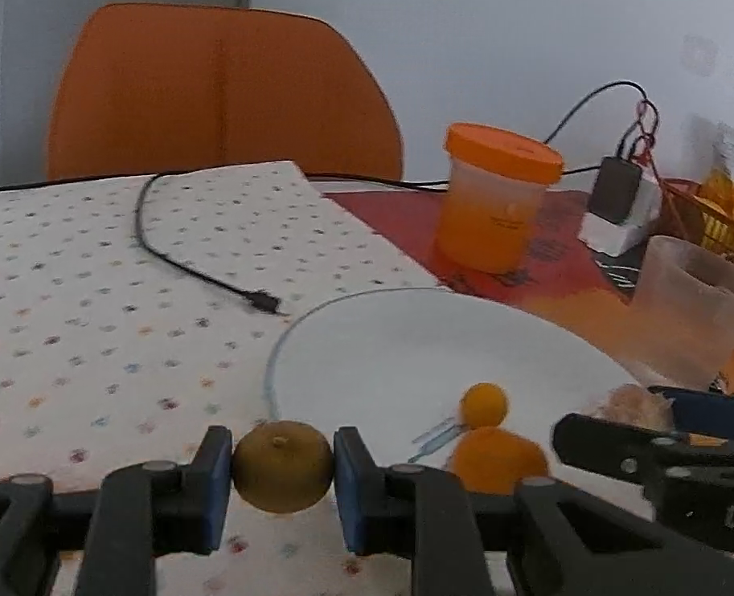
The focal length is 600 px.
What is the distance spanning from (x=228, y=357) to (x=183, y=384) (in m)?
0.035

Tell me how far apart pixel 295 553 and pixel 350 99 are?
26.19 inches

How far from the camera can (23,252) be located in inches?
13.90

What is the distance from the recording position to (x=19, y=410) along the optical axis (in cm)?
23.5

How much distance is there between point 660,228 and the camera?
2.177 ft

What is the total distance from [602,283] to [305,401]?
1.257 ft

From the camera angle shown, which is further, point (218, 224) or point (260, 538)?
point (218, 224)

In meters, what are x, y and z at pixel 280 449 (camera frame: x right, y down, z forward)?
(-0.019, 0.035, 0.133)

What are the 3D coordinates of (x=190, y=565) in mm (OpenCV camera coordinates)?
(-62, 97, 195)

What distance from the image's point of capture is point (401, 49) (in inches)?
45.53

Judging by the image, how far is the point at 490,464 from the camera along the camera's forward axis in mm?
231

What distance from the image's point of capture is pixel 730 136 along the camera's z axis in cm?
63.2

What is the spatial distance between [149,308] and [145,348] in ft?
0.130

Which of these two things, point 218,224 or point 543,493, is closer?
point 543,493

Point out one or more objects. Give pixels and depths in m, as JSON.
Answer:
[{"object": "worktop", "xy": [11, 310], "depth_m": 0.297}, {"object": "small greenish-brown fruit", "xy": [282, 467], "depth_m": 0.131}]

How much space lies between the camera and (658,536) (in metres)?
0.076

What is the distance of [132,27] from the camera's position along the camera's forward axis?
620mm

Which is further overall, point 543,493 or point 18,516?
point 543,493
